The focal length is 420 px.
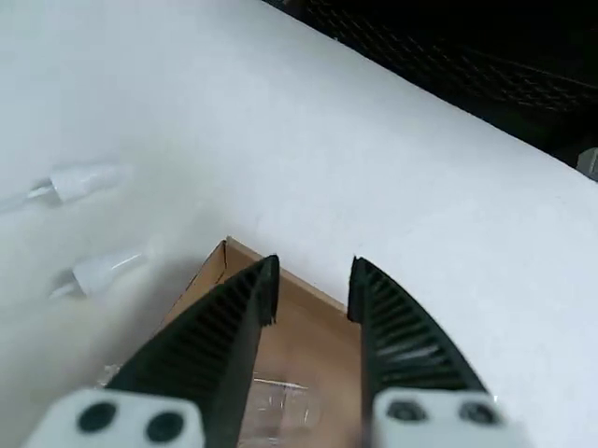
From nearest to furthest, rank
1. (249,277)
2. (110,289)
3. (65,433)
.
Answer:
(65,433) → (249,277) → (110,289)

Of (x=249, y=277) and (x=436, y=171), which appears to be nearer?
(x=249, y=277)

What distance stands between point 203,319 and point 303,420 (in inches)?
7.74

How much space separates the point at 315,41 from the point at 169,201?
0.653ft

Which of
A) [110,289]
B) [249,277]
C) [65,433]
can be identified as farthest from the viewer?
[110,289]

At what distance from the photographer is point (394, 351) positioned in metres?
0.10

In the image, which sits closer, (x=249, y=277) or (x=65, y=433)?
(x=65, y=433)

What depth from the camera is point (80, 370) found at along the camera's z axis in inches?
10.26

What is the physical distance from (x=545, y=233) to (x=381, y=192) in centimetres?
14.0

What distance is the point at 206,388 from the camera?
0.08 metres

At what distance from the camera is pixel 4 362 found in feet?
0.83

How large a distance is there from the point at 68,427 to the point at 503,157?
382 millimetres

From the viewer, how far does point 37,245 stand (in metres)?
0.28

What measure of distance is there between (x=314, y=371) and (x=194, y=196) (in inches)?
5.93

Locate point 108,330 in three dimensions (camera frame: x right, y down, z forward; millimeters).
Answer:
(-126, 68, 269)

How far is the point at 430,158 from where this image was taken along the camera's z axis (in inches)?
14.16

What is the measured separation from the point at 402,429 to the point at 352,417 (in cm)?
22.4

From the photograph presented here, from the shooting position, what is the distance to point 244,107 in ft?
1.13

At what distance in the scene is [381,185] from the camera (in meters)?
0.34

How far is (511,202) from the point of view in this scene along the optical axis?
0.35 meters

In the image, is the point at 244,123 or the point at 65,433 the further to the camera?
the point at 244,123

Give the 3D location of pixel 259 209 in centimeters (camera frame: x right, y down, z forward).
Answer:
(-3.6, -1.1, 31.4)

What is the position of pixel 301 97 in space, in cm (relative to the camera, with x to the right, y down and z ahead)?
(-0.5, -10.8, 35.8)
